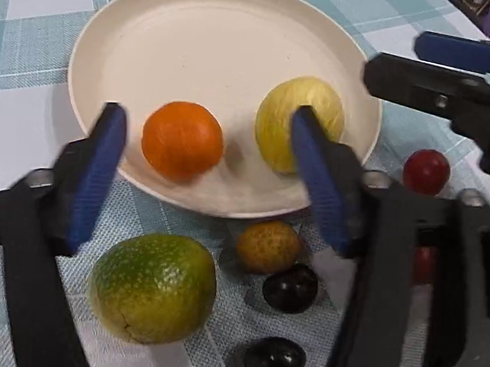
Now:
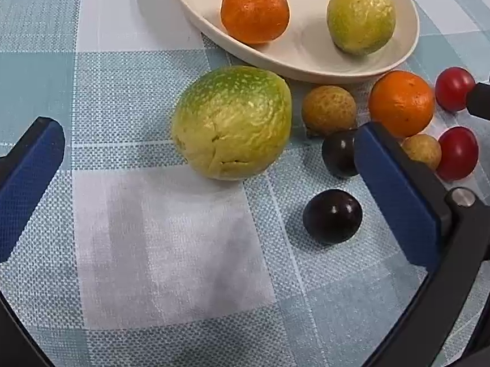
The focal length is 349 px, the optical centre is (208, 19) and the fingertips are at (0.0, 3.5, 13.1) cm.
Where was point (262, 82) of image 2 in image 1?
[171, 269]
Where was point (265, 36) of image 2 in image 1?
[195, 170]
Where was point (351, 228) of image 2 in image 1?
out of view
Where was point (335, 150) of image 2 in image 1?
[276, 291]
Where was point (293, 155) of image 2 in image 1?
[232, 296]
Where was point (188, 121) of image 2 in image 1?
[98, 306]
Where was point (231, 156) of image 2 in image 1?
[147, 340]
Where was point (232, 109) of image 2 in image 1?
[137, 304]
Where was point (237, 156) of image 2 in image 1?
[153, 340]
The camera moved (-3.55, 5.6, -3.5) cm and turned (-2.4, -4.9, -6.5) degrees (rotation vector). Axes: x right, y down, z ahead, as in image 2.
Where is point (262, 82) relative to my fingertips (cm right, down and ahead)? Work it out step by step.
Match in image 1: (171, 269)
Lens distortion: too large to triangulate
Depth ≈ 13.8 cm
Right of the camera = (x - centre x) * depth / focal length = (262 - 208) * 13.8 / 349 = 2.1 cm
Down from the camera = (y - centre y) * depth / focal length = (82 - 19) * 13.8 / 349 = 2.5 cm
Offset = (right, down, depth) - fingertips = (2.1, 2.5, 13.8) - (0.0, 3.5, 13.1) = (2.1, -1.0, 0.7) cm
Would closing now pinch that exact spot? maybe
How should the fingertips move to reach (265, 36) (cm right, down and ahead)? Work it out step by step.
Match in image 1: (195, 170)
Lens distortion: noticeable, but triangulation still works here
Without the rotation = (195, 170) rotated by (2.4, 4.9, 6.5) degrees = (209, 152)
Shift in y = 152 - 36 = 116 px
Pixels from centre = 152 - 19 = 133 px
Depth = (focal length * move down - pixels from centre * move ahead) / shift = (349 * 5.6 - 133 * (-3.5)) / 116 = (1954.4 - (-465.5)) / 116 = 2419.9 / 116 = 20.9 cm
Right of the camera = (x - centre x) * depth / focal length = (265 - 208) * 20.9 / 349 = 3.4 cm
Down from the camera = (y - centre y) * depth / focal length = (36 - 19) * 20.9 / 349 = 1.0 cm
Offset = (right, down, depth) - fingertips = (3.4, 1.0, 20.9) - (0.0, 3.5, 13.1) = (3.4, -2.5, 7.8) cm
Would closing now pinch that exact spot? no
